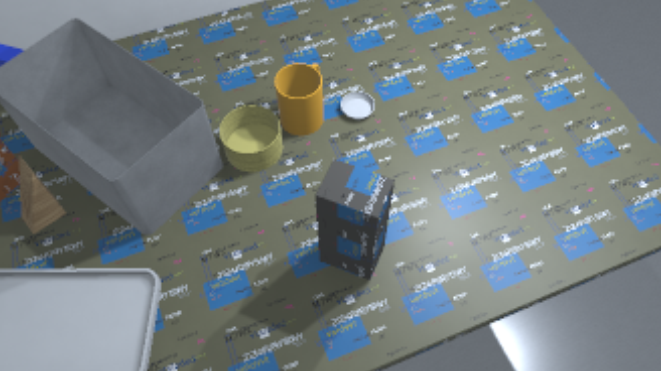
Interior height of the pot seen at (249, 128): 56 millimeters
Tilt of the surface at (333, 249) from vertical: 0°
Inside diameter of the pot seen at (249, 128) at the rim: 110 millimeters
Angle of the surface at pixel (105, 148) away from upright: 90°
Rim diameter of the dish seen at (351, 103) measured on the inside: 67 millimeters
